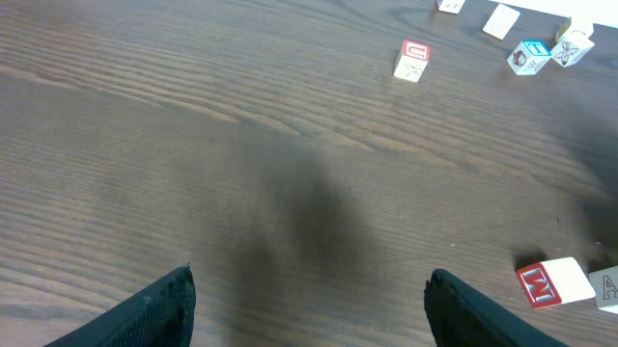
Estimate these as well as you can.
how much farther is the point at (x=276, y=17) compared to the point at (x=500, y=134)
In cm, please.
Approximately 5.7 cm
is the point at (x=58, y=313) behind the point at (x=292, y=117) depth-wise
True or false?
False
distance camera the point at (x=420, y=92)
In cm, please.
Approximately 35.9 cm
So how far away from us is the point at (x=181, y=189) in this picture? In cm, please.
Approximately 25.8 cm
